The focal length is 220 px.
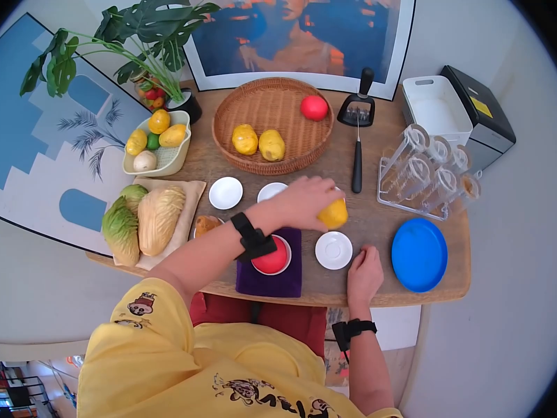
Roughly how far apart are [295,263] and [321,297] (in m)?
0.099

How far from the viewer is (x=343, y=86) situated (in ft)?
1.932

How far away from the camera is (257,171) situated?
0.525 m

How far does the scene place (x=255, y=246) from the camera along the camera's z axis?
1.178ft

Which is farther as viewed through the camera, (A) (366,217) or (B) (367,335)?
(A) (366,217)

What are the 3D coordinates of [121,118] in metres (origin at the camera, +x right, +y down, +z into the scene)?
(-0.496, -0.300, 0.507)

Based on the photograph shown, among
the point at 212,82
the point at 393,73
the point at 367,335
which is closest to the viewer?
the point at 367,335

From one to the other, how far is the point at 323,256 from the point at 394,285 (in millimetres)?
193

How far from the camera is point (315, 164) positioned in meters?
0.545

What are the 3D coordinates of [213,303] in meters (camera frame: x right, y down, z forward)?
(-0.174, 0.254, 0.521)

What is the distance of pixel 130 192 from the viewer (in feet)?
1.514

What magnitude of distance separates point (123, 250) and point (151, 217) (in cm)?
11.2

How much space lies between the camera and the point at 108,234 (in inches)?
14.63

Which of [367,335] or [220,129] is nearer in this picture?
[367,335]

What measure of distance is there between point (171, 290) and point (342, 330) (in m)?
0.355

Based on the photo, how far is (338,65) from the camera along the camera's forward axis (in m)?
0.534

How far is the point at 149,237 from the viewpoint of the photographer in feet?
1.412

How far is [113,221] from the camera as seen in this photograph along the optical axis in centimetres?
37.0

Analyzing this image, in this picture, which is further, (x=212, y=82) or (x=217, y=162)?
(x=212, y=82)

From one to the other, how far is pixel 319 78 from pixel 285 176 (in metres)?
0.359

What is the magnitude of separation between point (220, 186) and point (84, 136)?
458 millimetres

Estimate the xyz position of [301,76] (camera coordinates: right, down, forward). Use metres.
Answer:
(0.080, -0.422, 0.587)

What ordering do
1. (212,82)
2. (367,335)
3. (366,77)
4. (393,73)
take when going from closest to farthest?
1. (367,335)
2. (366,77)
3. (393,73)
4. (212,82)
